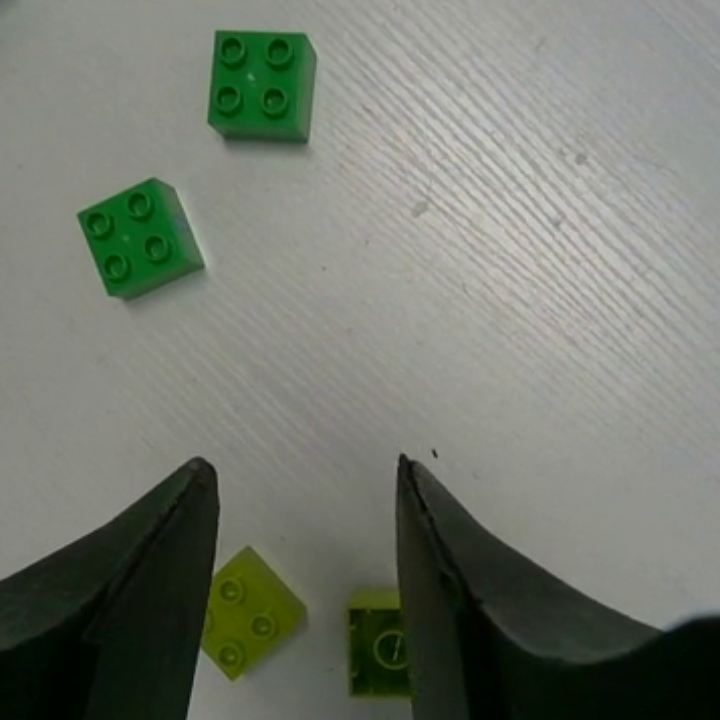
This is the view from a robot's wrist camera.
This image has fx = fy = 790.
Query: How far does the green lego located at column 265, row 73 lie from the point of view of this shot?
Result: approx. 262 mm
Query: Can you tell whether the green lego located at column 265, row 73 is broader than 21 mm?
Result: yes
